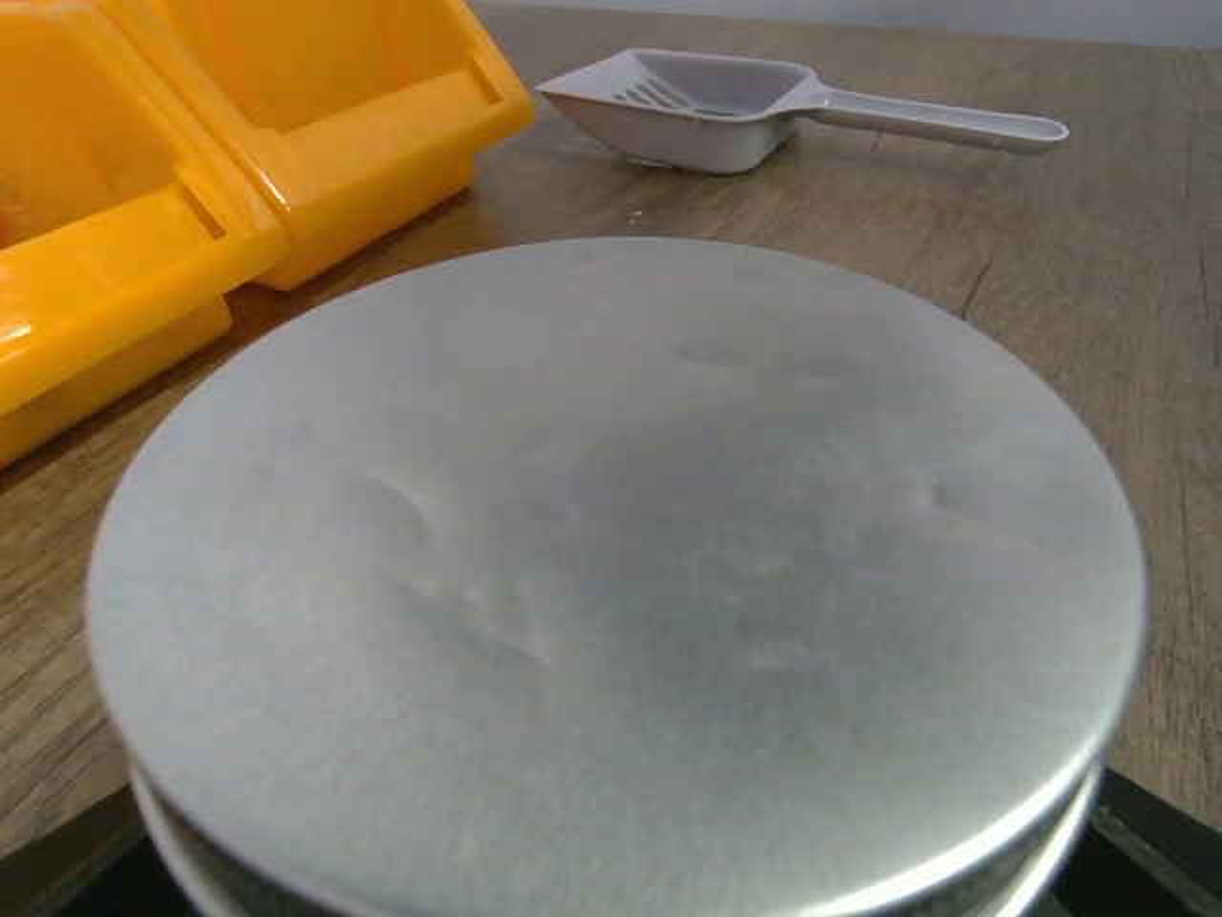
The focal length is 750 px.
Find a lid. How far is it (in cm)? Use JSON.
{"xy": [613, 574], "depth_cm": 5.0}
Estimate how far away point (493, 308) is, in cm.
7.9
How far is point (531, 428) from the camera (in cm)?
6.3
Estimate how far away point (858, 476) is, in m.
0.057
